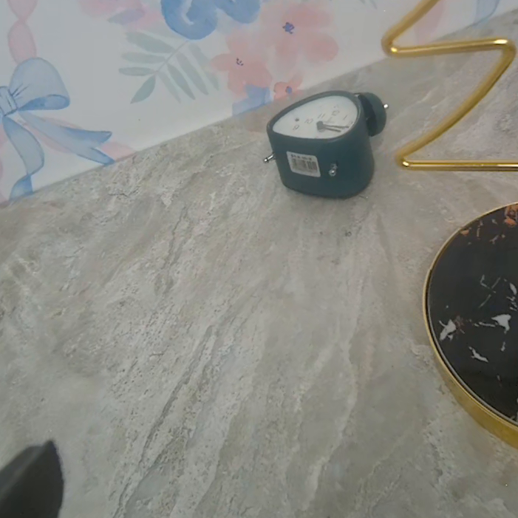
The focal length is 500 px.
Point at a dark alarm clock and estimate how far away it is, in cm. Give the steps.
Location: (318, 133)
Opposite edges: (322, 196), (328, 91)
Size in the image = sqrt((328 - 322)^2 + (196 - 91)^2) = 105 px
Real size ≈ 9.0 cm
Depth = focal length * real size / size in the image = 500 * 9.0 / 105 = 42.9 cm
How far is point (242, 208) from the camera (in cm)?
45.5
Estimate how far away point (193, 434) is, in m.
0.32
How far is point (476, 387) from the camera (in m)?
0.26
